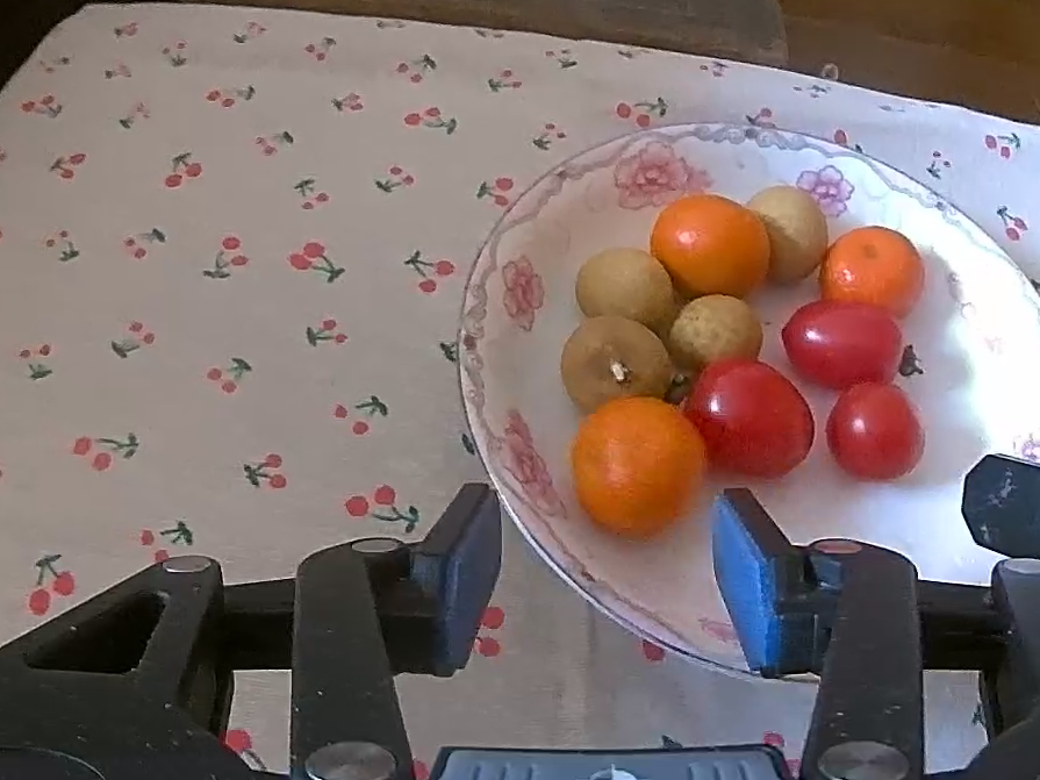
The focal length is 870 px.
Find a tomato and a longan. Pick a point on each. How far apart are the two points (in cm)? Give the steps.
Tomato: pixel (750, 416), depth ~ 21.7 cm
Longan: pixel (615, 357), depth ~ 22.6 cm
Difference across the image ~ 3.7 cm
Depth difference = 22.6 - 21.7 = 0.9 cm
Total distance = sqrt(difference across the image**2 + depth difference**2) = sqrt(3.7**2 + 0.9**2) = 3.8 cm
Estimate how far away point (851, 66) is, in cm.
79.2
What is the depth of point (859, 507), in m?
0.233
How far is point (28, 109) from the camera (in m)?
0.280
